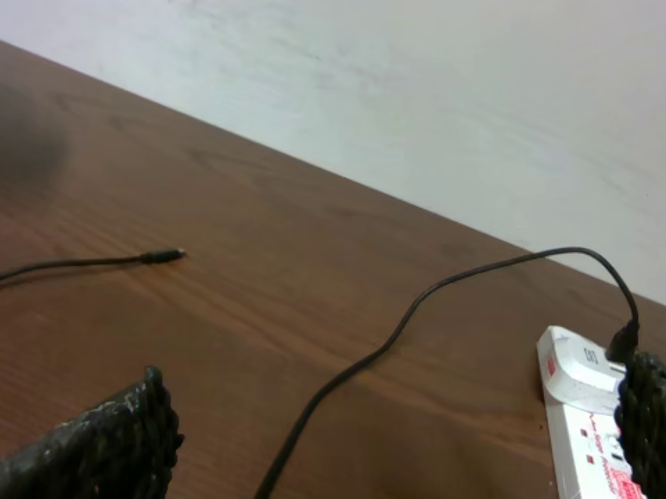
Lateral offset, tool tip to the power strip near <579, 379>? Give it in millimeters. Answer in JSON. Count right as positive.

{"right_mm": 138}

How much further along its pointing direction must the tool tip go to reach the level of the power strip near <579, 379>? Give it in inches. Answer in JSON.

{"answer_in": 7.2}

